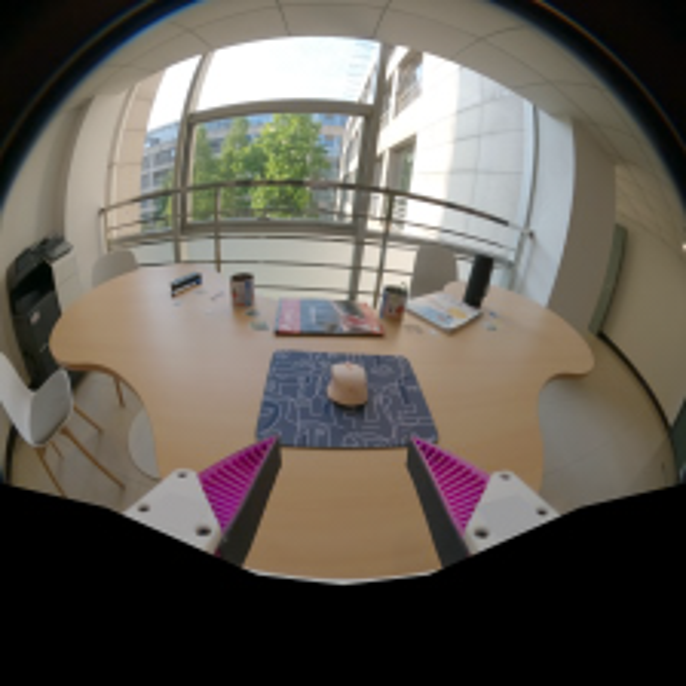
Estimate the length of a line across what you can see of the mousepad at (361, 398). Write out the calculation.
Real size ≈ 30.0 cm
Edge pixels: (264, 398), (424, 398)
Size in pixels = 424 - 264 = 160 px
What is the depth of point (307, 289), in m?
2.188
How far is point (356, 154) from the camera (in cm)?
168.2
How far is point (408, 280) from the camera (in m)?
2.196
